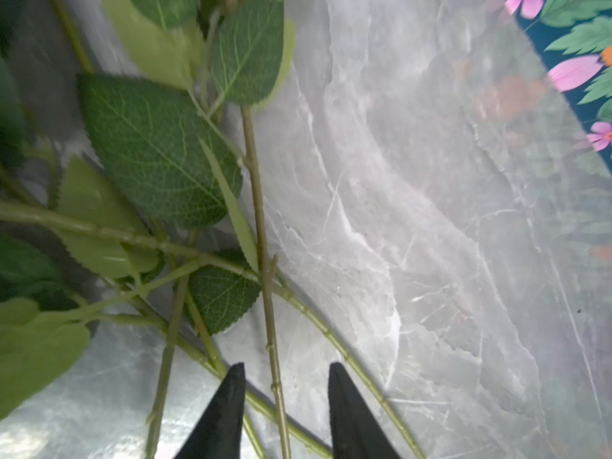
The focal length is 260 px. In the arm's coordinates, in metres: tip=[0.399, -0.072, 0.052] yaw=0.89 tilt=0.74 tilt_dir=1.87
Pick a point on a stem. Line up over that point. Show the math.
Stem: at (267, 318)
Spot straight below the gripper: (259, 348)
Offset right in the picture ≈ 0.001 m
Offset up in the picture ≈ 0.015 m
Picture right, in the arm's axes = (cos(yaw), sin(yaw)) = (cos(0.89), sin(0.89)) = (0.629, 0.777)
Picture up, in the arm's axes = (-sin(yaw), cos(yaw)) = (-0.777, 0.629)
Move = offset right × picture right + offset up × picture up = 0.001 × (0.629, 0.777) + 0.015 × (-0.777, 0.629) = (-0.011, 0.010) m
Goal = tip + move = (0.399, -0.072) + (-0.011, 0.010) = (0.388, -0.062) m
Distance to move = √((-0.011)² + 0.010²) = 0.015 m
Lined up before moving (within 0.02 m)? 0.015 < 0.02, so yes
